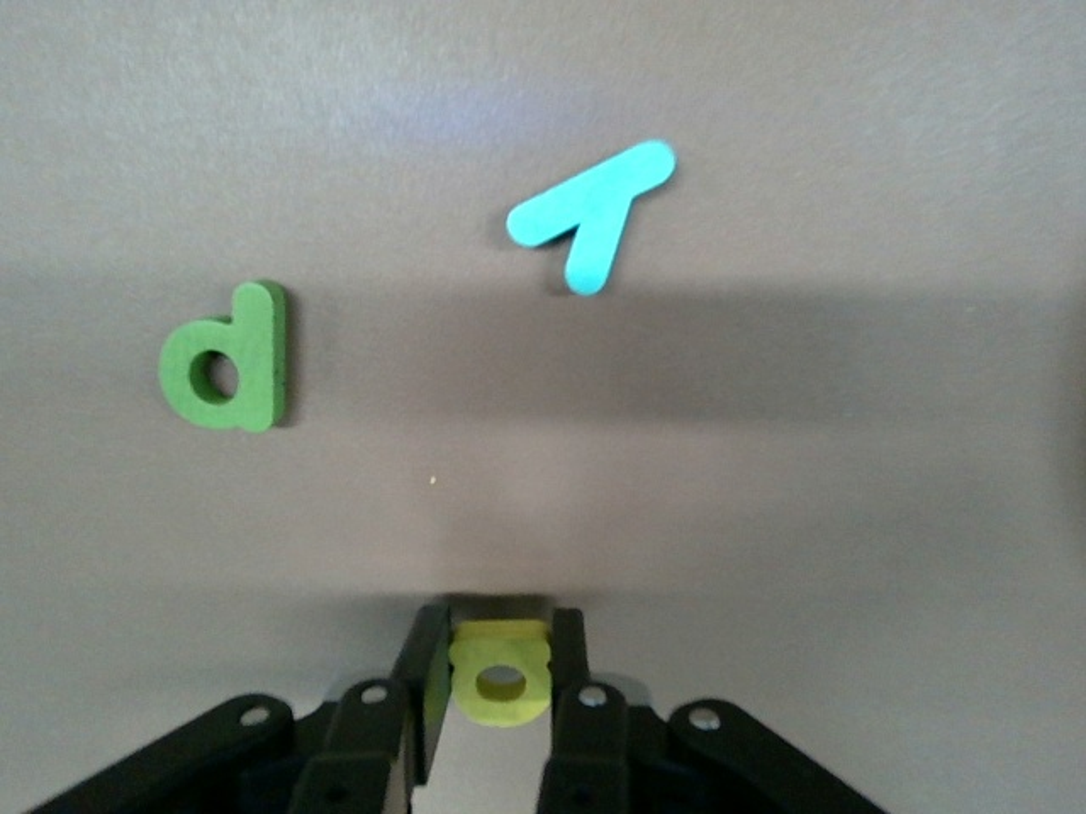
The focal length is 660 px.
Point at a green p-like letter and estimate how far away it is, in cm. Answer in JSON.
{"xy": [250, 338], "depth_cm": 13.6}
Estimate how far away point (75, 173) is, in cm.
13.3
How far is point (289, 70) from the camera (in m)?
0.13
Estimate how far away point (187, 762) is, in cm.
9.9
